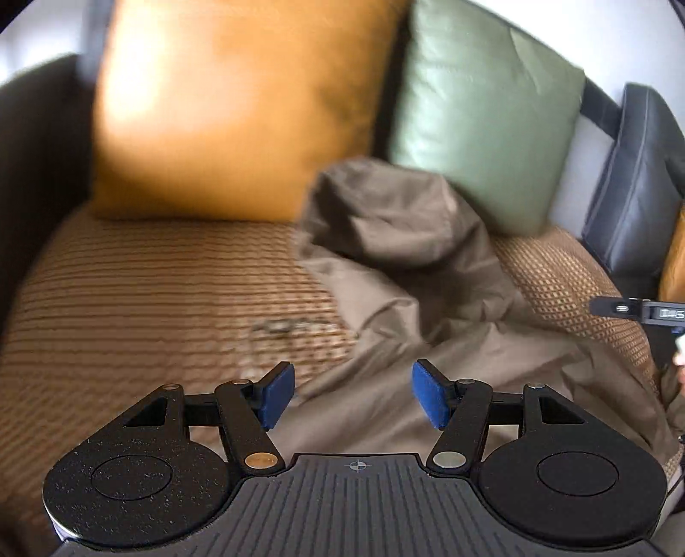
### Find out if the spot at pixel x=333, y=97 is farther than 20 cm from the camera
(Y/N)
Y

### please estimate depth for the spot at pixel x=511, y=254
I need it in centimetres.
Approximately 52.6 cm

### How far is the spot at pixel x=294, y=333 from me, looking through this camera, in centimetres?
Approximately 31.3 cm

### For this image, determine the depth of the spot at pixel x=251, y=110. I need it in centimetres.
Approximately 30.1 cm

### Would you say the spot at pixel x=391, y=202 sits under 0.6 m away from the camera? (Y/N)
Y

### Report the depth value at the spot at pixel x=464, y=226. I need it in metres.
Approximately 0.383 m

